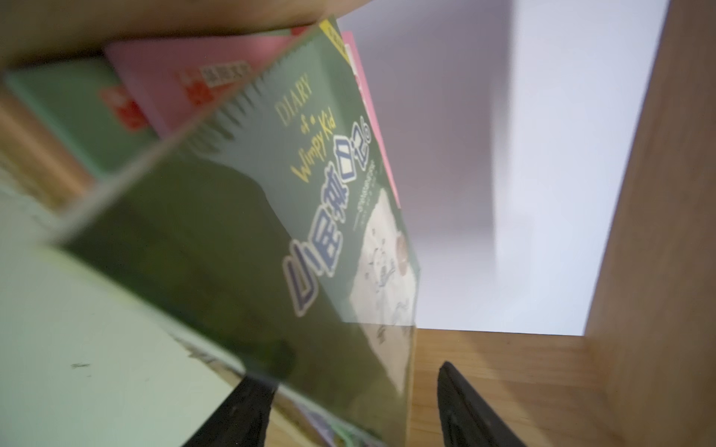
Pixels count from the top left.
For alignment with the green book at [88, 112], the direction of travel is left.
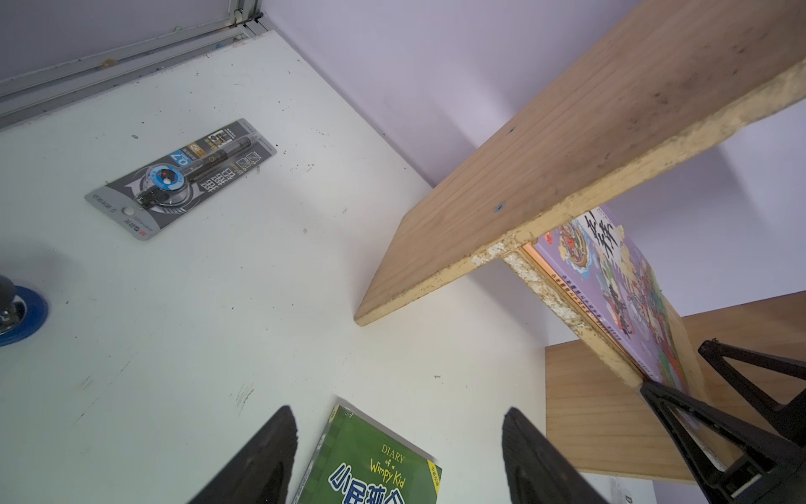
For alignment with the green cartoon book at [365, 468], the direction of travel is left.
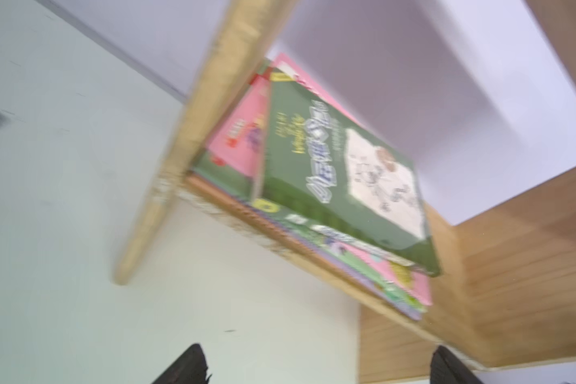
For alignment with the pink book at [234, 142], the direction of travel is left.
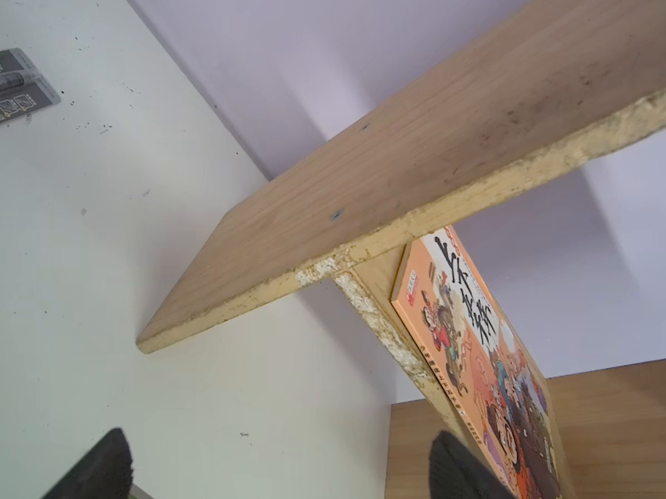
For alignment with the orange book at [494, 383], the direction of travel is right.
